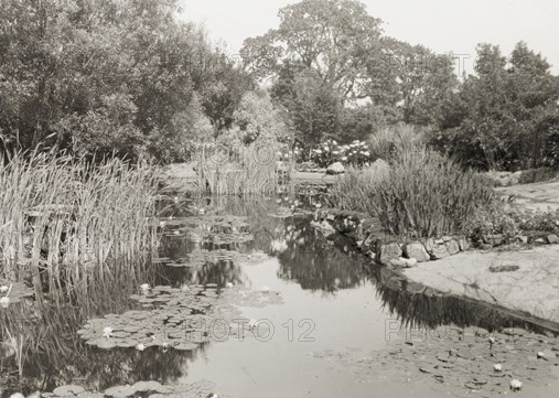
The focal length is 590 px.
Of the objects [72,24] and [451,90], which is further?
[451,90]

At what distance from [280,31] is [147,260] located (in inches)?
1195

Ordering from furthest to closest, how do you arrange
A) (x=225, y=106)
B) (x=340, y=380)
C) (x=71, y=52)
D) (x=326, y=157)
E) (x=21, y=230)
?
1. (x=225, y=106)
2. (x=326, y=157)
3. (x=71, y=52)
4. (x=21, y=230)
5. (x=340, y=380)

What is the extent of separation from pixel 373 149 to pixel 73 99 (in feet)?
40.8

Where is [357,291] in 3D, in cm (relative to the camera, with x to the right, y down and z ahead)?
(93, 111, 701)

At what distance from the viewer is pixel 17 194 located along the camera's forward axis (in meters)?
6.91

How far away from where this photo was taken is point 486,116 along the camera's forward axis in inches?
562

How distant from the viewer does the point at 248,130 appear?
24.8 meters

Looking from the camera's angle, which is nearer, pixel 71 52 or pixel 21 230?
pixel 21 230

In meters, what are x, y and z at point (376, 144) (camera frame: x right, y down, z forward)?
(3.60, -2.00, 21.81)

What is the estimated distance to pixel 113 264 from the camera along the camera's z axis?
7.75 meters

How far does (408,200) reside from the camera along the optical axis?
8171 mm

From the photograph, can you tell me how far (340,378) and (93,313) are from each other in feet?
9.12

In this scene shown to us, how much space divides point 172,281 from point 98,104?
22.5ft

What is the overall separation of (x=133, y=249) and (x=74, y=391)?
446cm

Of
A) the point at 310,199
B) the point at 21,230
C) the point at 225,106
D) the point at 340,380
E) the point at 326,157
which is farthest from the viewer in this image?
the point at 225,106

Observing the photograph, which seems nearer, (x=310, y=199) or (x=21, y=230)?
(x=21, y=230)

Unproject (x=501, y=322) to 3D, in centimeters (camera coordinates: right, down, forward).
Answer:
(213, 119, 566)

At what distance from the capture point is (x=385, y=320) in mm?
5877

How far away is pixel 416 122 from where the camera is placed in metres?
30.7

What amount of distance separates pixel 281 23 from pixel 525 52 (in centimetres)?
1958

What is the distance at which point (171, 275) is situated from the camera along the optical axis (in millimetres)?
7433

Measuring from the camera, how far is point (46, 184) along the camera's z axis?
7.37 metres
